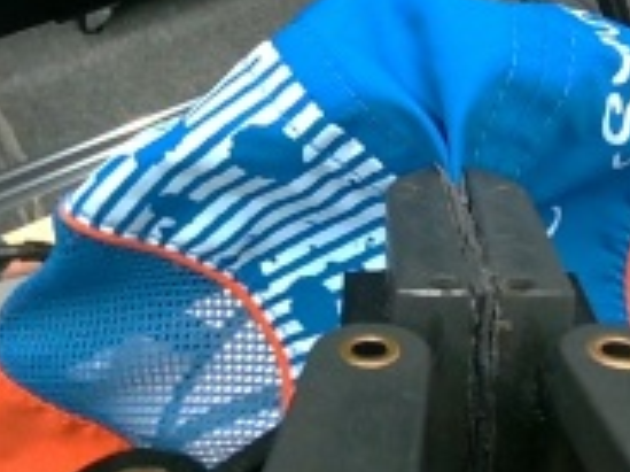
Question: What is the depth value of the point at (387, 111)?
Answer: 13.0 cm.

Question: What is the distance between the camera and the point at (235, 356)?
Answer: 15.0 cm.

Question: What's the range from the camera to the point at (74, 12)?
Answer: 149.1 cm.

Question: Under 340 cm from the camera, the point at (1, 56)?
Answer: Yes.

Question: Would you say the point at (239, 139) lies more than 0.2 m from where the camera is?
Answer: No.

